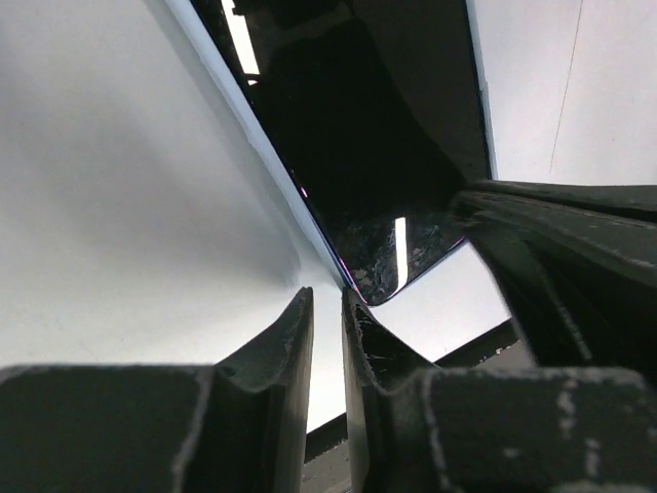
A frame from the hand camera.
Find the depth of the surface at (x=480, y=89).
About 13.8 cm

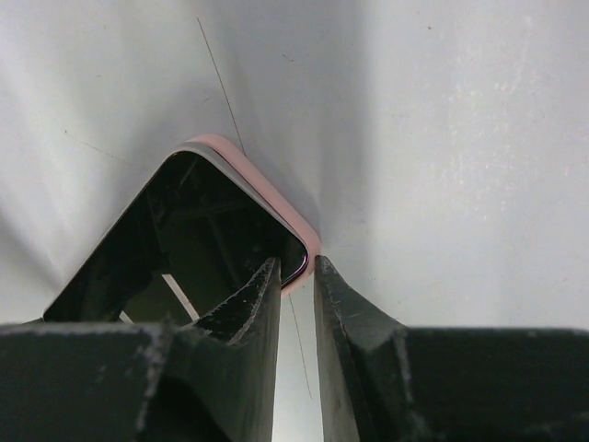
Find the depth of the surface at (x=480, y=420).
About 3.0 cm

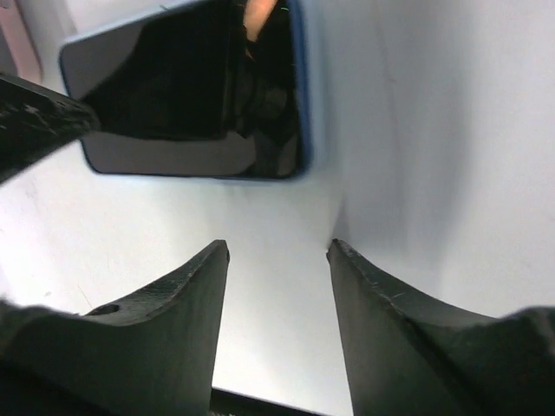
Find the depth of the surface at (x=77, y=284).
About 28.1 cm

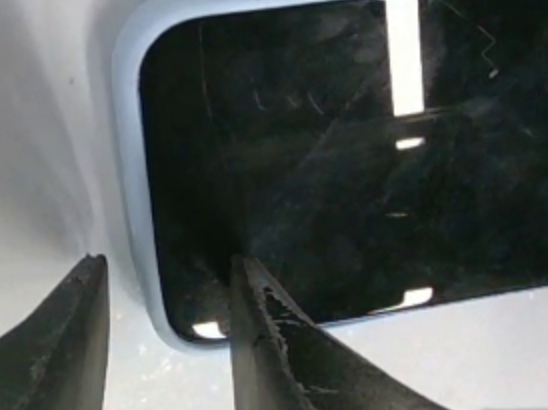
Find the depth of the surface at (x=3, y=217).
About 14.0 cm

